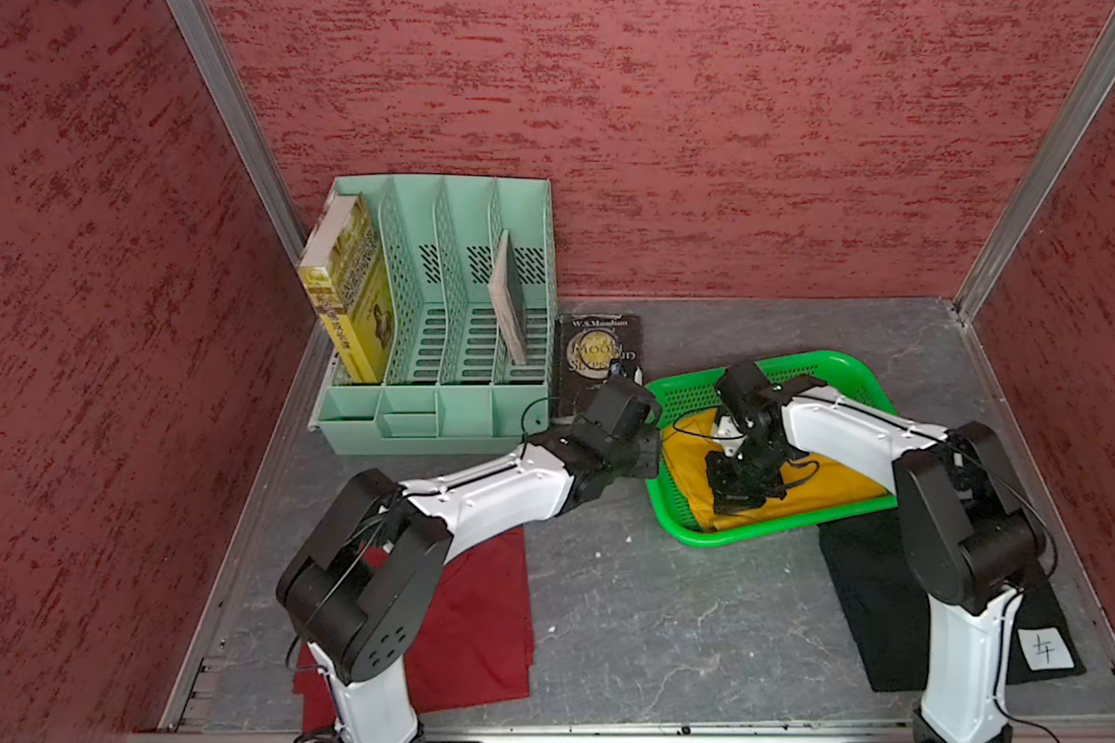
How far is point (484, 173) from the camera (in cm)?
106.2
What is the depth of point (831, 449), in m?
0.676
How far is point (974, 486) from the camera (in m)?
0.592
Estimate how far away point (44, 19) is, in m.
0.651
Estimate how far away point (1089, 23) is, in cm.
88.9
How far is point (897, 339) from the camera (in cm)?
118.5
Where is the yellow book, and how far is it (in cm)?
(344, 279), 94.9 cm
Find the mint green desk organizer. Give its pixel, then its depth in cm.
(452, 387), 100.4 cm
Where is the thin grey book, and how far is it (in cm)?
(505, 285), 99.9 cm
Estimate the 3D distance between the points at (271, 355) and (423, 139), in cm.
43.1
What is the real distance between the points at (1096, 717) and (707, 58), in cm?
96.6
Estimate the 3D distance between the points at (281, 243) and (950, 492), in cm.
105.7
